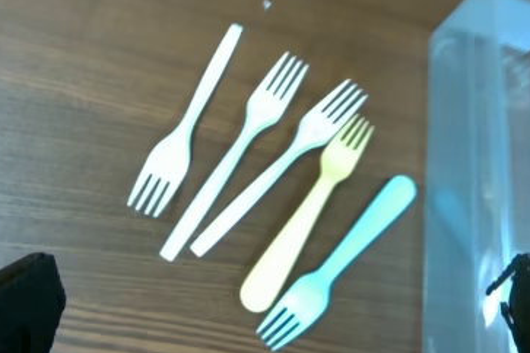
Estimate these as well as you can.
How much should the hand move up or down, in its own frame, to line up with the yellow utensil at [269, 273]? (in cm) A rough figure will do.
down 15
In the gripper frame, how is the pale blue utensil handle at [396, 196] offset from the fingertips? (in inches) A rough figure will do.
right 3; down 6; forward 9
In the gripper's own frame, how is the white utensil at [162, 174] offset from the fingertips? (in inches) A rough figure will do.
left 3; down 4; forward 8
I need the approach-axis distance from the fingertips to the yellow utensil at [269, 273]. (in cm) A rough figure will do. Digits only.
15
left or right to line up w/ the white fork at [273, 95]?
left
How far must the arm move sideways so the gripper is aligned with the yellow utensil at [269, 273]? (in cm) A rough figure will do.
left 1
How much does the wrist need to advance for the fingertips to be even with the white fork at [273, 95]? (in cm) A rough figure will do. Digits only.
26
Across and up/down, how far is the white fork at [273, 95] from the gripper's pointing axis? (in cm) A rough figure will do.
left 1; down 8
